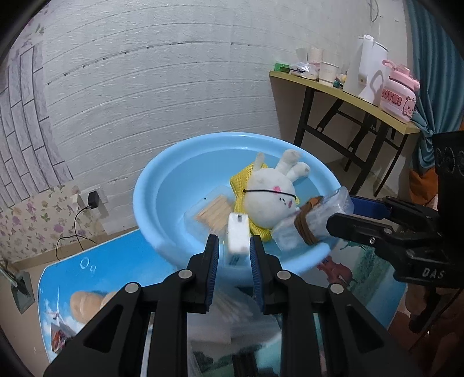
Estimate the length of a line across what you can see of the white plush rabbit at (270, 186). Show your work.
Actual size ~ 6.5 cm
Opposite edges: (248, 179), (295, 194)
Size in the image = sqrt((295 - 248)**2 + (194 - 179)**2) = 49 px
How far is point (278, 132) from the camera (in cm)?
87.7
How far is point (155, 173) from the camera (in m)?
0.22
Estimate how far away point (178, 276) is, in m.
0.07
